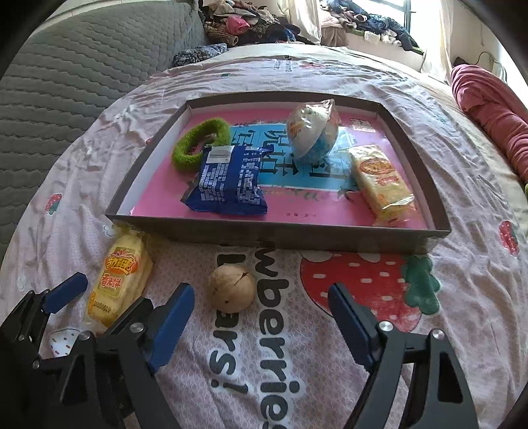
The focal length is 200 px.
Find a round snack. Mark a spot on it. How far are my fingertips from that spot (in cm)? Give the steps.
Where the fingertips would meet: at (264, 286), depth ≈ 12.9 cm
Round snack: at (231, 288), depth ≈ 11.6 cm
Ahead = object depth - fingertip depth = 11.6 - 12.9 = -1.3 cm
Right of the fingertips ≈ -1.9 cm
Down from the fingertips ≈ -0.2 cm
Total distance = √(ahead² + right² + down²) = √((-1.3)² + (-1.9)² + (-0.2)²) = 2.3 cm
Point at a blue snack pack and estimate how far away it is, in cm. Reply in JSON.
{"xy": [224, 186], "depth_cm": 15.2}
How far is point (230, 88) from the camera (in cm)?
31.2
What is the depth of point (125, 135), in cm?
28.0
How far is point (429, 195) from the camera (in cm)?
13.6
